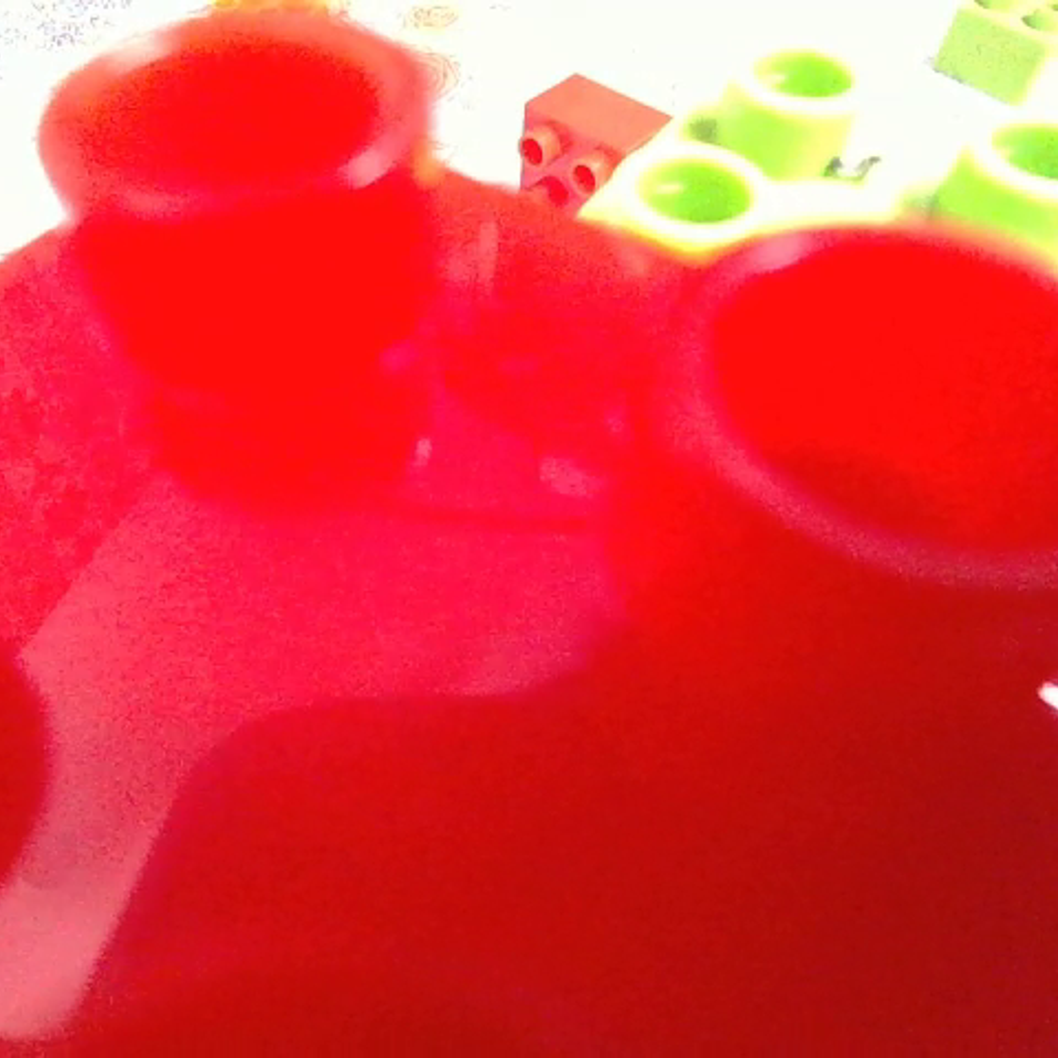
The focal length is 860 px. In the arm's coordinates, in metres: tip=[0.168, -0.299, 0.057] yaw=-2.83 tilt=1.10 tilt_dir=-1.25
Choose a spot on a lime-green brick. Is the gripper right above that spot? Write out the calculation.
Lime-green brick: pixel (1001, 42)
Going straight down, the gripper lands at: (473, 933)
Error right in the image ~ 0.162 m
Error up in the image ~ 0.238 m
Image right, in the arm's axes = (cos(yaw), sin(yaw)) = (cos(-2.83), sin(-2.83)) = (-0.952, -0.307)
Image up, in the arm's axes = (-sin(yaw), cos(yaw)) = (0.307, -0.952)
Move = error right * image right + error up * image up = 0.162 * (-0.952, -0.307) + 0.238 * (0.307, -0.952) = (-0.081, -0.276) m
New position = tip + move = (0.168, -0.299) + (-0.081, -0.276) = (0.087, -0.575) m
Distance to move = sqrt((-0.081)**2 + (-0.276)**2) = 0.288 m
Lined up (within 0.02 m)? 0.288 >= 0.02, so no
